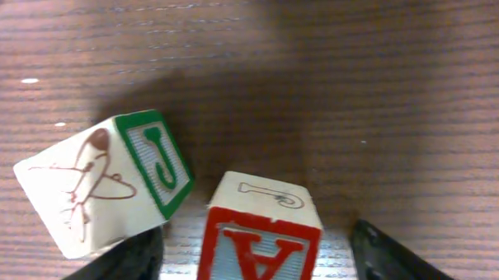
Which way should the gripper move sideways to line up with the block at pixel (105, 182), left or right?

left

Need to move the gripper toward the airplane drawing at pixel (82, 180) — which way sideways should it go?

left

